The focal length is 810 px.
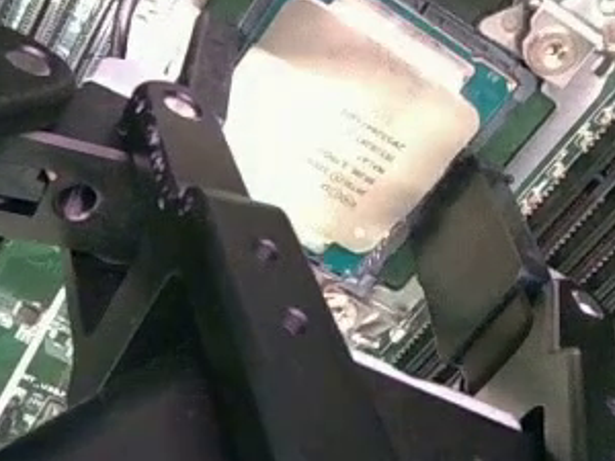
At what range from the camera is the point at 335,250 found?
0.167m

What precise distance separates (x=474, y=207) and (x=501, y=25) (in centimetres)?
3.3

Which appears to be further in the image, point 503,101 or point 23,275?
point 23,275

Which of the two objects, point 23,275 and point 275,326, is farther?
point 23,275

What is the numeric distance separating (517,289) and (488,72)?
46 mm

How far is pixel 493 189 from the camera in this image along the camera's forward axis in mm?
143

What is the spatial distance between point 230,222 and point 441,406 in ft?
0.099

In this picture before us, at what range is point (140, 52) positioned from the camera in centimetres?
15.1

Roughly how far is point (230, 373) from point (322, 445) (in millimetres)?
11

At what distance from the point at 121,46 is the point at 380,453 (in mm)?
105

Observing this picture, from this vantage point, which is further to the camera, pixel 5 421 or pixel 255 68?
pixel 5 421

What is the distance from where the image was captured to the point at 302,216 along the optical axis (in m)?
0.161

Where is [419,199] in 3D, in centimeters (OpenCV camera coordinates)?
(2.2, -0.6, 16.1)

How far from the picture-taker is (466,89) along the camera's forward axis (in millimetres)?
149

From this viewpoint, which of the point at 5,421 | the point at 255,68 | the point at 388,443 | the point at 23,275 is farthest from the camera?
the point at 5,421

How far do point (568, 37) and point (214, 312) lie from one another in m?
0.093

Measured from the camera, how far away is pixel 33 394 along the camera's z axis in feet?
0.661

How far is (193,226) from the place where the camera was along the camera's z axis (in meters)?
0.086

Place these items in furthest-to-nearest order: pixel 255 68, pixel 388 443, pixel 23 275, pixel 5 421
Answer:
pixel 5 421 > pixel 23 275 > pixel 255 68 > pixel 388 443

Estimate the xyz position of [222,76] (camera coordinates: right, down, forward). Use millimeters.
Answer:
(-14, -25, 128)

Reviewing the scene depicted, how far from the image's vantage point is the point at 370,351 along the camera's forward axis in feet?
0.612

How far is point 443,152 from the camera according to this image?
0.153 metres

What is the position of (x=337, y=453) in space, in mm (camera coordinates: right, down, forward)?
(2, 18, 67)
